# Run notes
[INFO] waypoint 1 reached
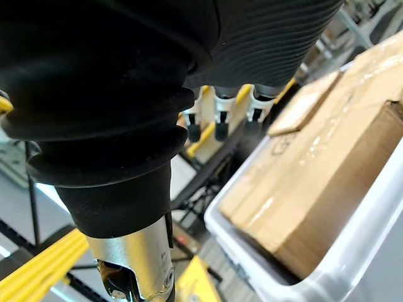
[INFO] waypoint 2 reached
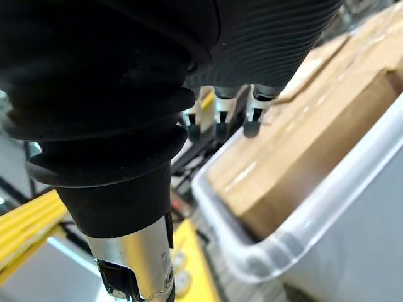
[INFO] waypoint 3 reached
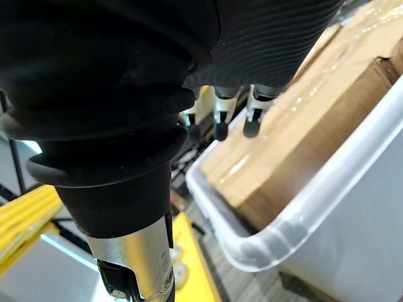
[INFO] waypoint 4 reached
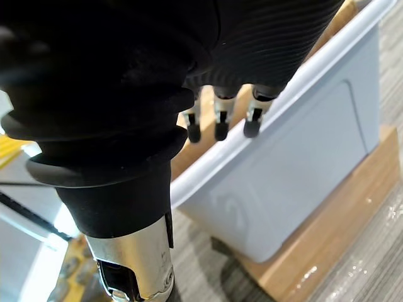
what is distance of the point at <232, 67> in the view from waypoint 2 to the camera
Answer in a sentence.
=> The depth at the point at <232, 67> in the view from waypoint 2 is 87 mm.
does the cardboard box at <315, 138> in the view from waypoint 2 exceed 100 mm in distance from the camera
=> Yes.
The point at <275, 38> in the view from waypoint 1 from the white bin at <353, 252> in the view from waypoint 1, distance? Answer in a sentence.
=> The 3D distance between the point at <275, 38> in the view from waypoint 1 and the white bin at <353, 252> in the view from waypoint 1 comes to 205 mm.
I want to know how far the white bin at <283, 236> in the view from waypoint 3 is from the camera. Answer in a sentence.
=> From where the picture was taken, the white bin at <283, 236> in the view from waypoint 3 is about 180 mm away.
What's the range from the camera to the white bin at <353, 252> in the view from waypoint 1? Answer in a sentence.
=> The z-distance from the camera to the white bin at <353, 252> in the view from waypoint 1 is 176 mm.
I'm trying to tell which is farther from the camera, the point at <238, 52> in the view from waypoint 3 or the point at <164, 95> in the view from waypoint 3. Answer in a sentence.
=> Seen from the camera, of the point at <238, 52> in the view from waypoint 3 and the point at <164, 95> in the view from waypoint 3 the further one is the point at <238, 52> in the view from waypoint 3.
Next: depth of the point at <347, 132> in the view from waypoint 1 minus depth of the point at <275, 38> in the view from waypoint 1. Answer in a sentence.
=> The offset in depth of the point at <347, 132> in the view from waypoint 1 relative to the point at <275, 38> in the view from waypoint 1 is 194 mm.
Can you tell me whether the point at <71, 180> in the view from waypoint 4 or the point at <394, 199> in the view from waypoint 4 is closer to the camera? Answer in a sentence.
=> Of the point at <71, 180> in the view from waypoint 4 and the point at <394, 199> in the view from waypoint 4, the camera is closer to the point at <71, 180> in the view from waypoint 4.
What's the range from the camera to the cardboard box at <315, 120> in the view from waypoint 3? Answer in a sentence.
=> From the lens, the cardboard box at <315, 120> in the view from waypoint 3 is about 226 mm away.
